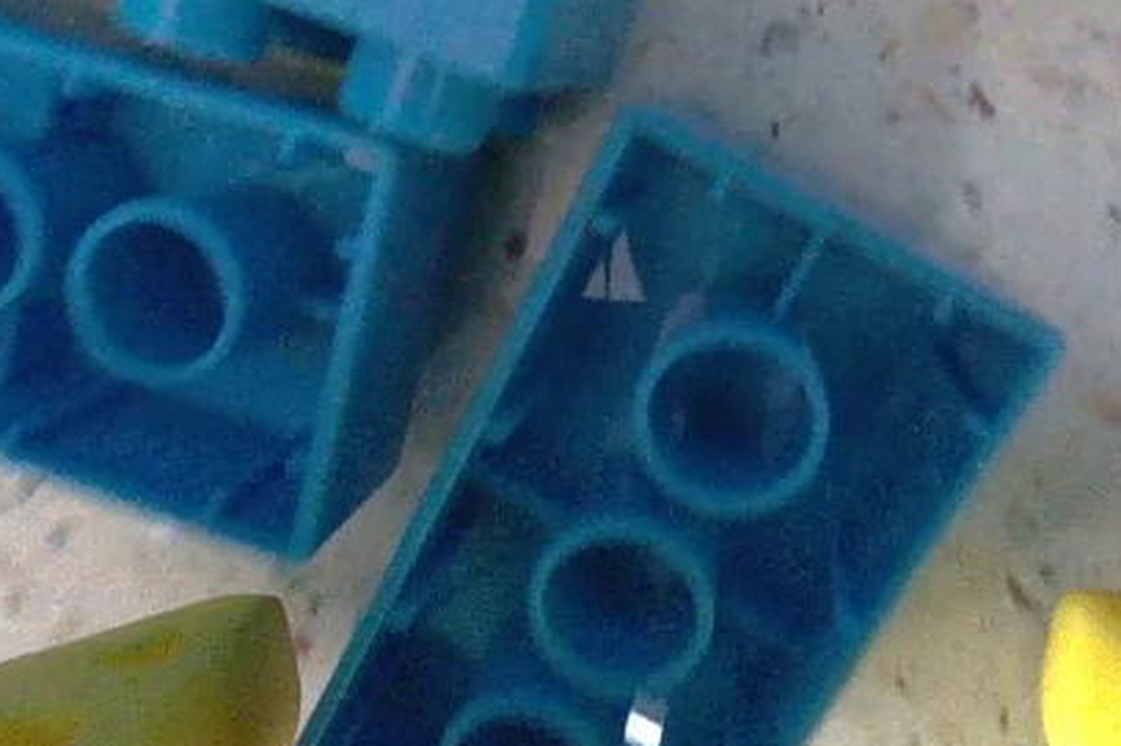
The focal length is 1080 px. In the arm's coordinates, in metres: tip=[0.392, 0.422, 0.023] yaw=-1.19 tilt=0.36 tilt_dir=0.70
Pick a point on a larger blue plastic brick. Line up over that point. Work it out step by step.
Larger blue plastic brick: pixel (97, 265)
Spot straight below the gripper: (667, 648)
Error right in the image ≈ -0.039 m
Error up in the image ≈ 0.035 m
Image right, in the arm's axes = (cos(yaw), sin(yaw)) = (cos(-1.19), sin(-1.19)) = (0.372, -0.928)
Image up, in the arm's axes = (-sin(yaw), cos(yaw)) = (0.928, 0.372)
Move = error right × image right + error up × image up = -0.039 × (0.372, -0.928) + 0.035 × (0.928, 0.372) = (0.018, 0.049) m
New position = tip + move = (0.392, 0.422) + (0.018, 0.049) = (0.410, 0.471) m
Distance to move = √(0.018² + 0.049²) = 0.052 m
Lined up already (within 0.02 m)? 0.052 ≥ 0.02, so no
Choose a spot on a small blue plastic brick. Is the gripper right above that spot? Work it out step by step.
Small blue plastic brick: pixel (662, 595)
Spot straight below the gripper: (667, 648)
Error right in the image ≈ 0.001 m
Error up in the image ≈ 0.009 m
Image right, in the arm's axes = (cos(yaw), sin(yaw)) = (cos(-1.19), sin(-1.19)) = (0.372, -0.928)
Image up, in the arm's axes = (-sin(yaw), cos(yaw)) = (0.928, 0.372)
Move = error right × image right + error up × image up = 0.001 × (0.372, -0.928) + 0.009 × (0.928, 0.372) = (0.009, 0.002) m
New position = tip + move = (0.392, 0.422) + (0.009, 0.002) = (0.401, 0.424) m
Distance to move = √(0.009² + 0.002²) = 0.009 m
Lined up (within 0.02 m)? 0.009 < 0.02, so yes
